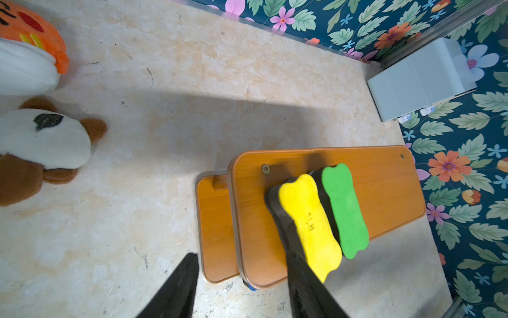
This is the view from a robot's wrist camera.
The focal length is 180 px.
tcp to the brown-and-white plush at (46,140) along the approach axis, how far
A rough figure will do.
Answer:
10 centimetres
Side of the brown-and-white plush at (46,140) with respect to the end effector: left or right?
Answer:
left
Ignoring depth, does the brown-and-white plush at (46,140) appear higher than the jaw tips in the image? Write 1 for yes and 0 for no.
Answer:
1
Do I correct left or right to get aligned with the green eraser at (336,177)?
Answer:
right
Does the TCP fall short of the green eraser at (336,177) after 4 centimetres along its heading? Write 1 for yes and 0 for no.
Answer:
1
